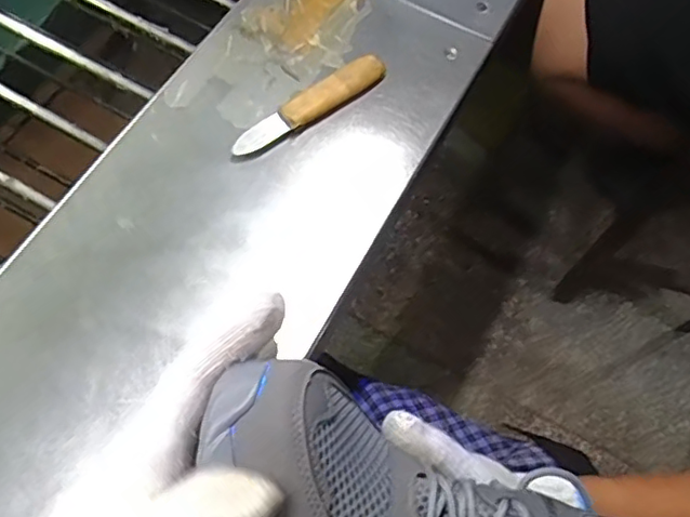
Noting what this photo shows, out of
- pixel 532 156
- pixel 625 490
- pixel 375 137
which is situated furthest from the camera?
pixel 532 156

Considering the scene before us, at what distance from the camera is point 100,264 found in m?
0.49

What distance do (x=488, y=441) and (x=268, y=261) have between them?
27.3cm

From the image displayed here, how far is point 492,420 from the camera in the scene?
1.20 metres

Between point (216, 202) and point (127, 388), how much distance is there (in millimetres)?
161

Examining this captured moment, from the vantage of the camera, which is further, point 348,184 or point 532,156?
point 532,156

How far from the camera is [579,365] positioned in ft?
4.19

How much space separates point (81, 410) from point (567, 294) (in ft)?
3.56

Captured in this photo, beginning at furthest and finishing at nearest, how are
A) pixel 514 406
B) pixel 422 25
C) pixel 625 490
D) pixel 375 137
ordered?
1. pixel 514 406
2. pixel 422 25
3. pixel 375 137
4. pixel 625 490

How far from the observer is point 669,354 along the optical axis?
1318 mm

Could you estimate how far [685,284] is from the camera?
1183 millimetres

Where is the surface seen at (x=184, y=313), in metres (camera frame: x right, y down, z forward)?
(-0.121, 0.041, 0.480)

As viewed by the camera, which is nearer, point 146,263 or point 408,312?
point 146,263

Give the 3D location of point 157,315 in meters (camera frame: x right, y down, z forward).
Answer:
(-0.141, 0.043, 0.479)

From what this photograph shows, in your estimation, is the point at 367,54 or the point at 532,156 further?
the point at 532,156

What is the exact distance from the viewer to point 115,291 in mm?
486

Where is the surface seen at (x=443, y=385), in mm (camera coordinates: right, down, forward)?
(189, 243, 1218)

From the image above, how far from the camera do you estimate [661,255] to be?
4.692 feet

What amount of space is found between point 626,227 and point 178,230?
2.957 ft

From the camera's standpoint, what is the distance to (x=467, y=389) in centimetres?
122.4

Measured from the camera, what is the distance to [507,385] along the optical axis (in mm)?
1234

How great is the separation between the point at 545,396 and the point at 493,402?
0.11m

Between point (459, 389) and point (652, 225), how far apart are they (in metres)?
0.62
